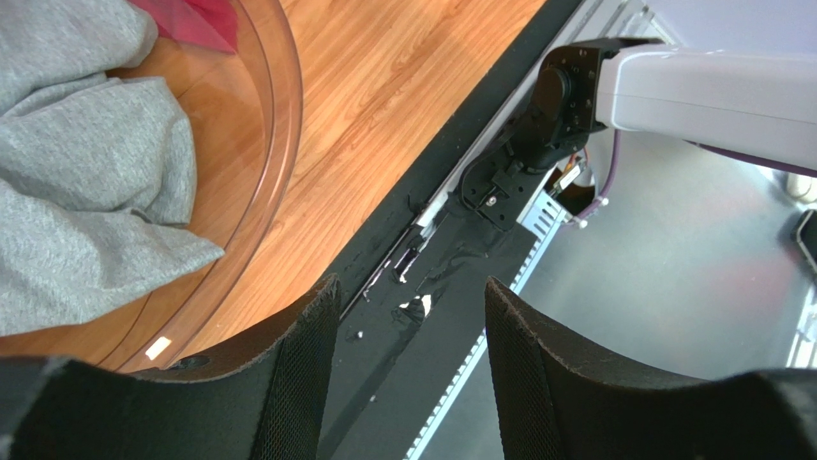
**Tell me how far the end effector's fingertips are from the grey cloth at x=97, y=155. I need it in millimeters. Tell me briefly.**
The straight-line distance between the gripper tips and the grey cloth at x=97, y=155 is 228 mm.

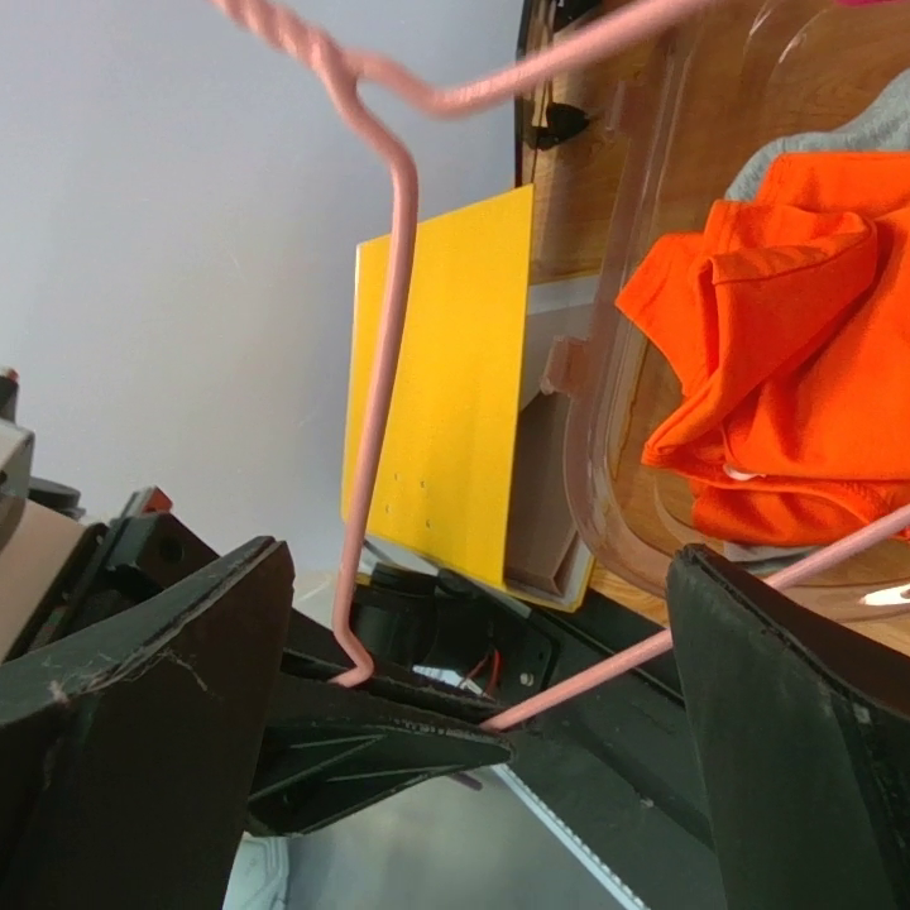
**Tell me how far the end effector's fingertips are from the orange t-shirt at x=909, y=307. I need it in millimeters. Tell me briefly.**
The straight-line distance between the gripper tips and the orange t-shirt at x=909, y=307 is 274 mm.

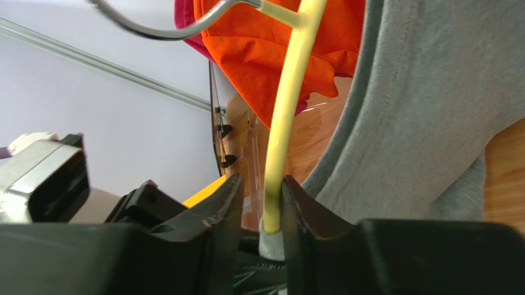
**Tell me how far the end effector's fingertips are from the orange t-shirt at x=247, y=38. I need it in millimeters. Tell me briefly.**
The straight-line distance between the gripper tips and the orange t-shirt at x=247, y=38 is 229 mm.

